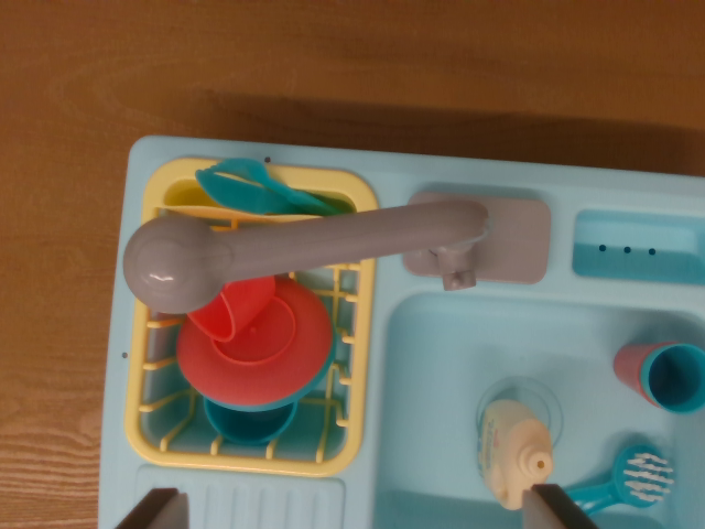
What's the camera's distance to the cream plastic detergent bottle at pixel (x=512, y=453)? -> 38.8 centimeters
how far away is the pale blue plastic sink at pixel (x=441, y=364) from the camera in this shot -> 46.9 centimeters
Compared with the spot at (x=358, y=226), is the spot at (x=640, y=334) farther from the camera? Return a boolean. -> true
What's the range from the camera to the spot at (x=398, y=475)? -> 46.9 centimeters
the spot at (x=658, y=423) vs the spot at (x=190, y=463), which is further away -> the spot at (x=658, y=423)
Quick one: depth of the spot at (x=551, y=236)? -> 40.5 centimeters
